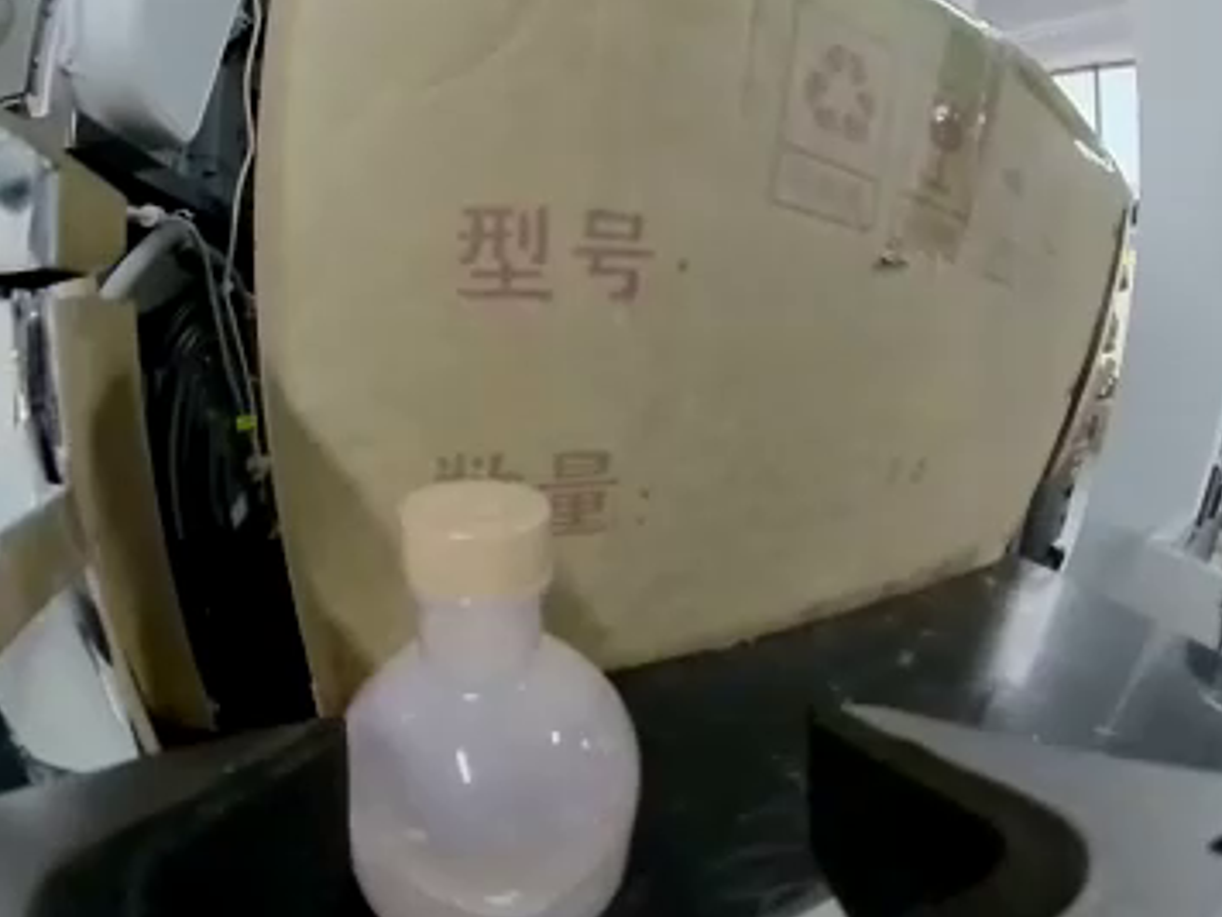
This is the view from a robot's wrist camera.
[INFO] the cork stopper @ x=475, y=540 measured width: 2.8 cm
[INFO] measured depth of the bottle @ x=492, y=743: 7.8 cm
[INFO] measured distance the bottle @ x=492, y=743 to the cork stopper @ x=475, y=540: 3.5 cm
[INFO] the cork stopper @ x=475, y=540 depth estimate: 9.3 cm
